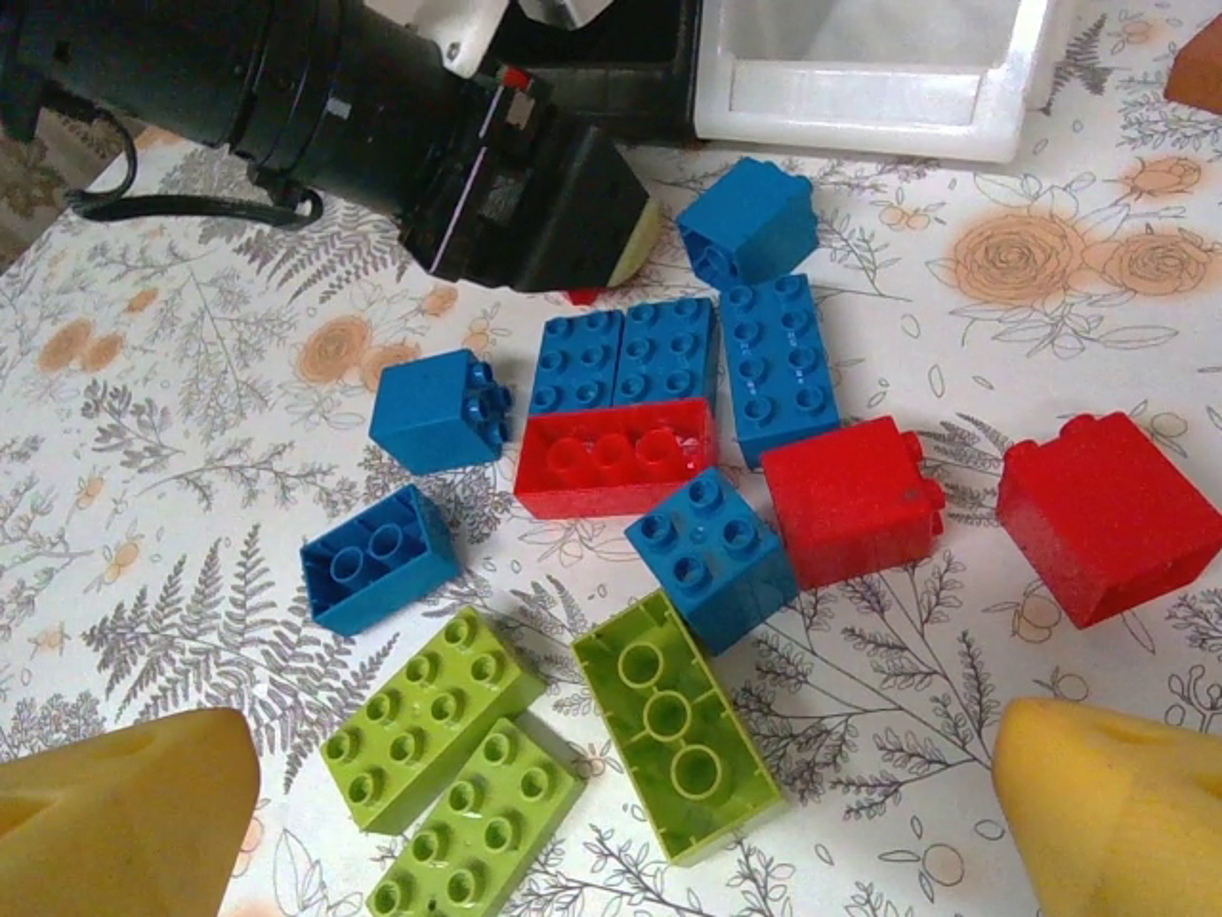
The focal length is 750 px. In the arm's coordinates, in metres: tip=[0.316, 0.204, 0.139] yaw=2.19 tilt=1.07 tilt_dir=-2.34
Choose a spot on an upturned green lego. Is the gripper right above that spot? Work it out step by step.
Upturned green lego: pixel (678, 734)
Going straight down, the gripper lands at: (780, 851)
Error right in the image ≈ -0.019 m
Error up in the image ≈ 0.026 m
Image right, in the arm's axes = (cos(yaw), sin(yaw)) = (cos(2.19), sin(2.19)) = (-0.580, 0.814)
Image up, in the arm's axes = (-sin(yaw), cos(yaw)) = (-0.814, -0.580)
Move = error right · image right + error up · image up = -0.019 · (-0.580, 0.814) + 0.026 · (-0.814, -0.580) = (-0.010, -0.031) m
Goal = tip + move = (0.316, 0.204) + (-0.010, -0.031) = (0.306, 0.173) m
Distance to move = √((-0.010)² + (-0.031)²) = 0.033 m
Lined up (within 0.02 m)? 0.033 ≥ 0.02, so no
